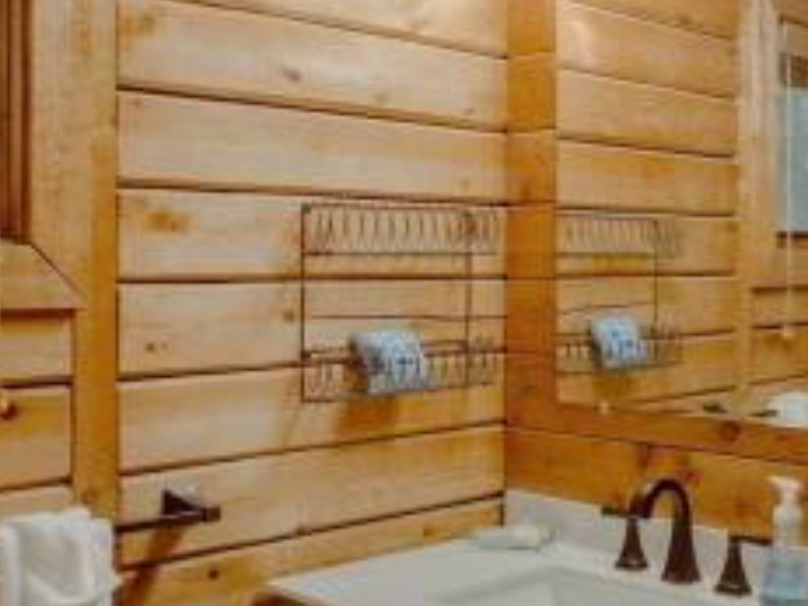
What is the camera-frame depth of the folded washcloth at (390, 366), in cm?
205.7
